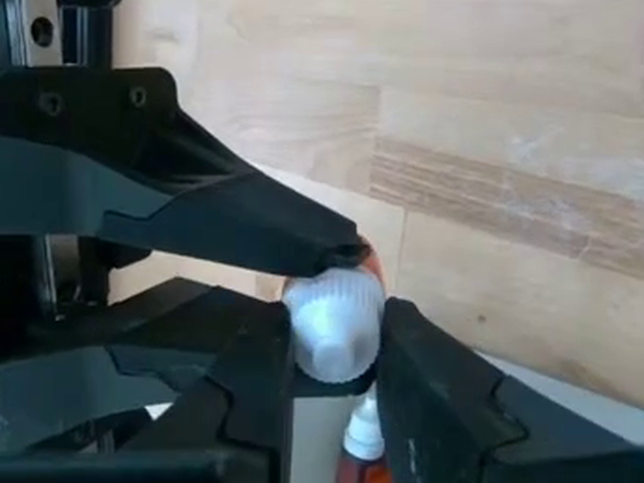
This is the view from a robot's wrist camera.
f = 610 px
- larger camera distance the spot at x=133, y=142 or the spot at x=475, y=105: The spot at x=475, y=105
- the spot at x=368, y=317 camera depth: 9.3cm
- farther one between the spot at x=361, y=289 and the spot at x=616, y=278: The spot at x=616, y=278
